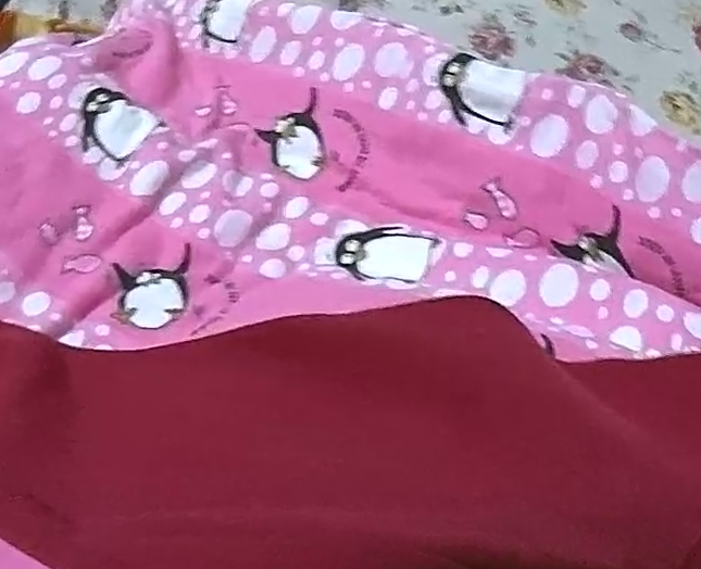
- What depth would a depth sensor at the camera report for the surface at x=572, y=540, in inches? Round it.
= 6
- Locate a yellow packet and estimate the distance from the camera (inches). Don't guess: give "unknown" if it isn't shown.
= unknown
